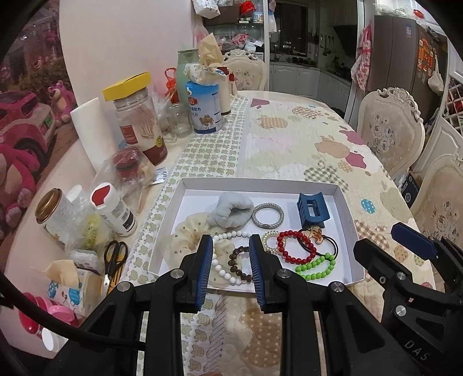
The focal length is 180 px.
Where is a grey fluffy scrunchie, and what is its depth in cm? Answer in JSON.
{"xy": [229, 209], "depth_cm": 27.4}
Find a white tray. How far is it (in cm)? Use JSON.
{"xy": [196, 195], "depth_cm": 37.3}
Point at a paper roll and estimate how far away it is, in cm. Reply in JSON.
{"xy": [92, 127], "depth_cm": 29.0}
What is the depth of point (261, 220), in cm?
32.0
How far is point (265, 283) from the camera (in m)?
0.08
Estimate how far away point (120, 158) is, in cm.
34.0
